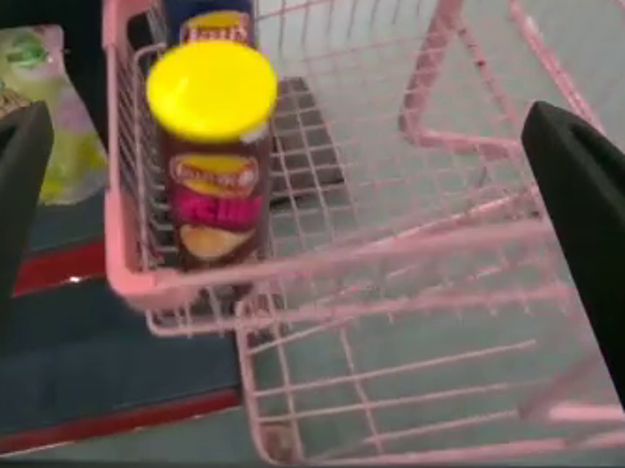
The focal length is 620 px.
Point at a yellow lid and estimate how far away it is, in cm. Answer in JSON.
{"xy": [212, 79], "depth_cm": 32.6}
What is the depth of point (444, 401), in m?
0.914
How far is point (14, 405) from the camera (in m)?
0.973
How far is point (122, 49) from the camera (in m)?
0.525
